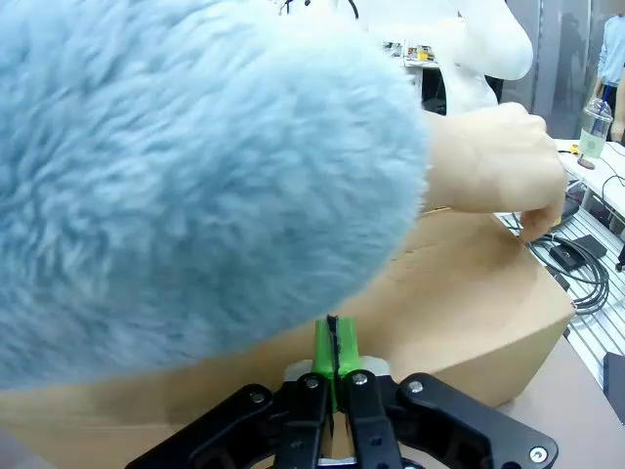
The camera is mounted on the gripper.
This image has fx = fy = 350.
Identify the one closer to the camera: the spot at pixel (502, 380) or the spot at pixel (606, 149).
the spot at pixel (502, 380)
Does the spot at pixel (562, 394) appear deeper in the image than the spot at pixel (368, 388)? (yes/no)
yes
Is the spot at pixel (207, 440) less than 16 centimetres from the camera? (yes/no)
yes
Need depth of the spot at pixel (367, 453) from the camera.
7.1 centimetres
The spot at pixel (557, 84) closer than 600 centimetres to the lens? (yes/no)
yes
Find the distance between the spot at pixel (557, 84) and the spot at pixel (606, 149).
236.1 centimetres
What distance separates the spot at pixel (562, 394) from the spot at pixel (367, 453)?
25.9 centimetres
